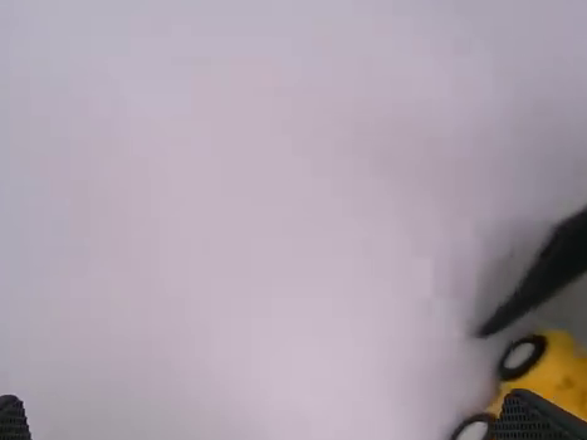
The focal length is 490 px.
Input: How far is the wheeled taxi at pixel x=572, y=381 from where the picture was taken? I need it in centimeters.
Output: 22.6
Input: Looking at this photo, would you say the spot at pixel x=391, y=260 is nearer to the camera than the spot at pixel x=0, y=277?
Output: no
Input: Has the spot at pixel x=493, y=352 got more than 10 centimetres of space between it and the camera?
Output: yes
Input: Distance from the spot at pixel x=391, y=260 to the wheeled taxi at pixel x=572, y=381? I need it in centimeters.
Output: 9.8
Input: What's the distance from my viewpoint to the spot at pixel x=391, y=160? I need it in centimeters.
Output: 28.4
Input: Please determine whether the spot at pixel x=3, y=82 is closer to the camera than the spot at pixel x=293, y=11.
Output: yes
